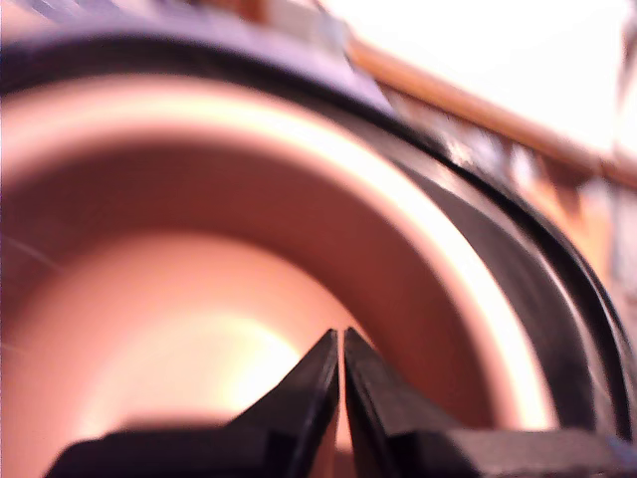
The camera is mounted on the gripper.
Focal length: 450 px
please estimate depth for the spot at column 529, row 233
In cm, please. Around 14.6 cm.
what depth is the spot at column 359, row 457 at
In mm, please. Roughly 106 mm.
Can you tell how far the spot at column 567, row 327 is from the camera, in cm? Looks like 13.5 cm.
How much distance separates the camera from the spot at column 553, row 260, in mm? I'd estimate 143 mm.
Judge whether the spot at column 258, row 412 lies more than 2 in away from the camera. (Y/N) Y
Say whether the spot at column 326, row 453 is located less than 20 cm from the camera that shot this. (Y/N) Y
